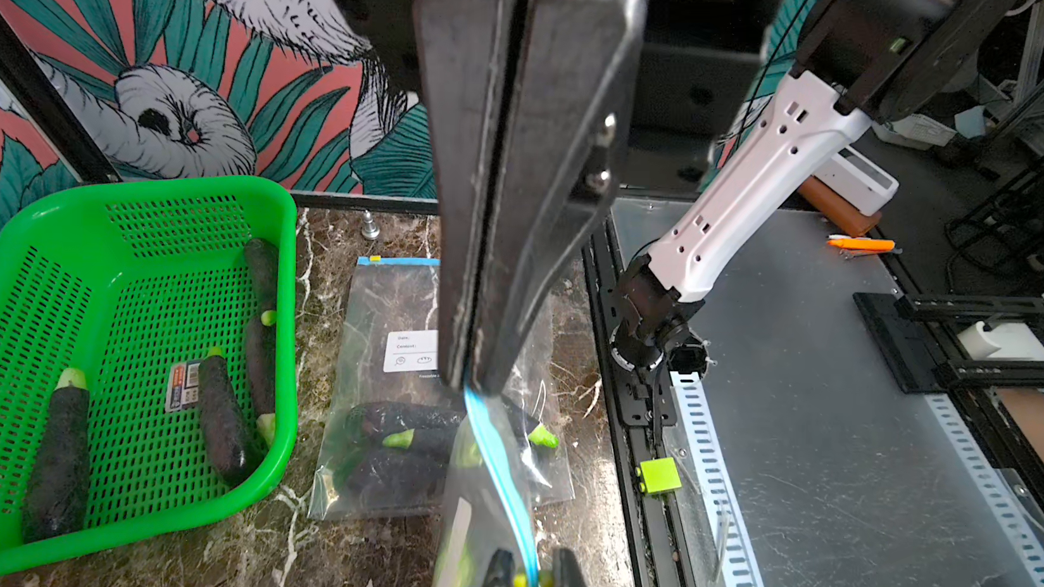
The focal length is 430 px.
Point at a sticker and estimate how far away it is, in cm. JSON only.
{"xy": [183, 375], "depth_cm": 46.6}
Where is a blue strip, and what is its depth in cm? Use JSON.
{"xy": [364, 261], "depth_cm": 58.4}
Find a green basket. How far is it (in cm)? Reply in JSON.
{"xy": [115, 285], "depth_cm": 51.2}
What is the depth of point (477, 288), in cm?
8.9
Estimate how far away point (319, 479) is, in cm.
41.5
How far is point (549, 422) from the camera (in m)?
0.499
